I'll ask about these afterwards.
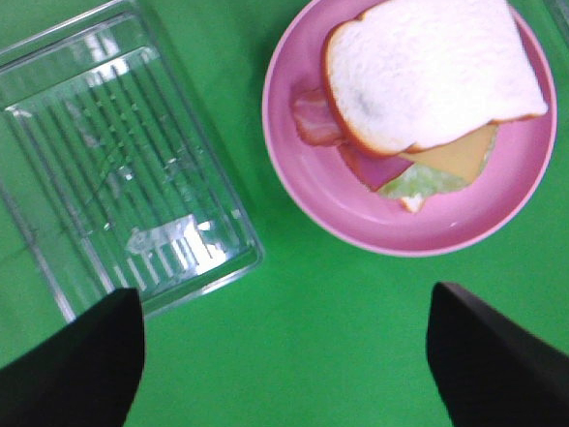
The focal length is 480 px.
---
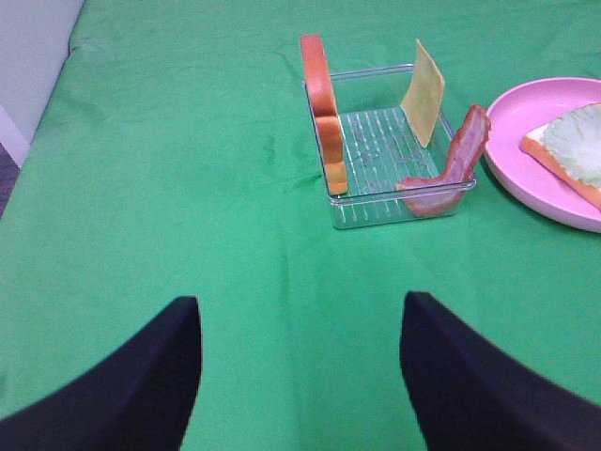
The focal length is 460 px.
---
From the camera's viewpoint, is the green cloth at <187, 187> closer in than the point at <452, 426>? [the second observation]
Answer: no
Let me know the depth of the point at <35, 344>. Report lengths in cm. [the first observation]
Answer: 35.7 centimeters from the camera.
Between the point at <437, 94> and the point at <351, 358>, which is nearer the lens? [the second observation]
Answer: The point at <351, 358>, I think.
